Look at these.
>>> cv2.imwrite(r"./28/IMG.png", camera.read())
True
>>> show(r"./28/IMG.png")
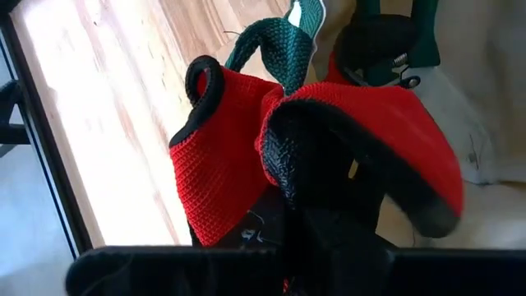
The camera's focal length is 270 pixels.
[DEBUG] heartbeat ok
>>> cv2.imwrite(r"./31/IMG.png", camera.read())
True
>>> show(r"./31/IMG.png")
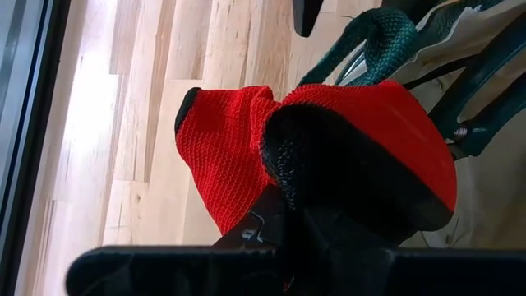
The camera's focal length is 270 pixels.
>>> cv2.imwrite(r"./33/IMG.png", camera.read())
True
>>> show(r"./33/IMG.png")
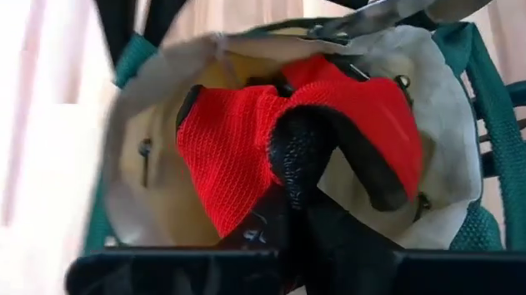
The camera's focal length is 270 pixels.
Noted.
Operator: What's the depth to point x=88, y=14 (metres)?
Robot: Roughly 0.297 m.
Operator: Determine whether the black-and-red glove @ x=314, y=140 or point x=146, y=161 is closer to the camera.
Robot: The black-and-red glove @ x=314, y=140.
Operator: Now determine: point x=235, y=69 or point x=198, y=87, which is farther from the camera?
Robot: Point x=235, y=69.
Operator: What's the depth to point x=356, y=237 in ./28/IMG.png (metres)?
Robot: Roughly 0.062 m.
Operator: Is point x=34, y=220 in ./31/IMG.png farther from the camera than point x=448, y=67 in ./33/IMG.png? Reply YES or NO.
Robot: YES.
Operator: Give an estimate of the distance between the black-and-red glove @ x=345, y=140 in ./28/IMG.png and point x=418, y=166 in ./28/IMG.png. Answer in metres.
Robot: Roughly 0.027 m.
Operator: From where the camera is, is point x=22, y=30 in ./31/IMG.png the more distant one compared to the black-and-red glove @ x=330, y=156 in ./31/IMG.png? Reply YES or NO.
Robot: YES.
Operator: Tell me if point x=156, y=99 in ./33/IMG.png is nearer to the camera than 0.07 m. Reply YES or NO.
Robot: NO.
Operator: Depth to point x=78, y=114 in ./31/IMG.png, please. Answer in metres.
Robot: Roughly 0.318 m.
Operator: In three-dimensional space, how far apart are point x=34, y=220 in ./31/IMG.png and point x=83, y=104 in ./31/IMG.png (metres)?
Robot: Roughly 0.146 m.
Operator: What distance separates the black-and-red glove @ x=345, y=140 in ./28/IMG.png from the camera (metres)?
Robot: Roughly 0.085 m.
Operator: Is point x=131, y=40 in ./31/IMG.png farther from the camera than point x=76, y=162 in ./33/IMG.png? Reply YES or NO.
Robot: YES.
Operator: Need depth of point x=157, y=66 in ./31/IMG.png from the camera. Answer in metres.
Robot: Roughly 0.309 m.
